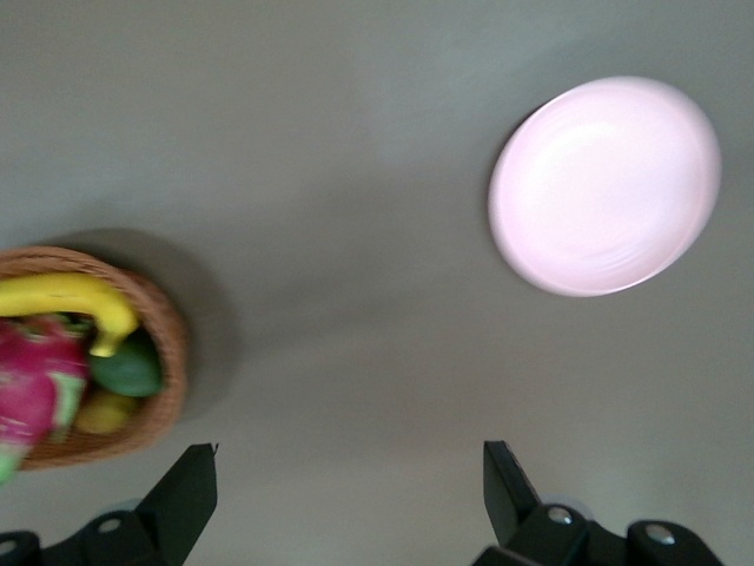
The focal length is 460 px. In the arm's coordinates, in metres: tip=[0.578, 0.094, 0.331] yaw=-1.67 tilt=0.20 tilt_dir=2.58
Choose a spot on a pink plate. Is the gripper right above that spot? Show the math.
Pink plate: at (606, 179)
Spot straight below the gripper: (393, 251)
Gap right in the image: about 0.205 m
Gap up in the image: about 0.074 m
Image right, in the arm's axes = (cos(yaw), sin(yaw)) = (cos(-1.67), sin(-1.67)) = (-0.099, -0.995)
Image up, in the arm's axes = (-sin(yaw), cos(yaw)) = (0.995, -0.099)
Move = gap right * image right + gap up * image up = 0.205 * (-0.099, -0.995) + 0.074 * (0.995, -0.099) = (0.053, -0.211) m
New position = tip + move = (0.578, 0.094) + (0.053, -0.211) = (0.631, -0.117) m
Distance to move = sqrt(0.053^2 + (-0.211)^2) = 0.218 m
Lined up (within 0.02 m)? 0.218 >= 0.02, so no
